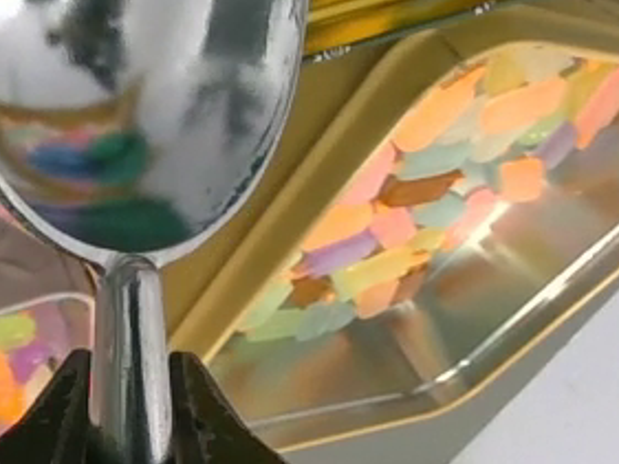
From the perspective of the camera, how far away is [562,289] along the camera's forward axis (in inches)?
14.23

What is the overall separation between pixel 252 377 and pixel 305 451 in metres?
0.21

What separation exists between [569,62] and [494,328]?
0.13 m

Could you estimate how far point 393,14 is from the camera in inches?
7.16

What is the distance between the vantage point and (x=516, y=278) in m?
0.38

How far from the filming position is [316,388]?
36.9 cm

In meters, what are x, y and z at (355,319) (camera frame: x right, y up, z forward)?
(0.019, -0.039, 0.390)

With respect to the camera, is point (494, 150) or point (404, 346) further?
point (404, 346)

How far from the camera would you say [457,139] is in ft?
1.00

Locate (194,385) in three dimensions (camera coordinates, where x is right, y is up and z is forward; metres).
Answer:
(-0.016, -0.021, 0.118)

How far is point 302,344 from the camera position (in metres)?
0.38

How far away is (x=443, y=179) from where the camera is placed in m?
0.33

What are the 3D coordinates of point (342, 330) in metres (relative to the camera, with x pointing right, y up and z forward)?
(0.013, -0.044, 0.390)

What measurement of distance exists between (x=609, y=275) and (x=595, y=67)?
0.09 meters

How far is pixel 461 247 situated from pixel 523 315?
0.04 m

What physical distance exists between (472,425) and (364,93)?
0.57m

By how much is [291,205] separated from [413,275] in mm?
189

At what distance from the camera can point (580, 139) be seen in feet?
1.13

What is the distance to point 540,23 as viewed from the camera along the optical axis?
0.687ft
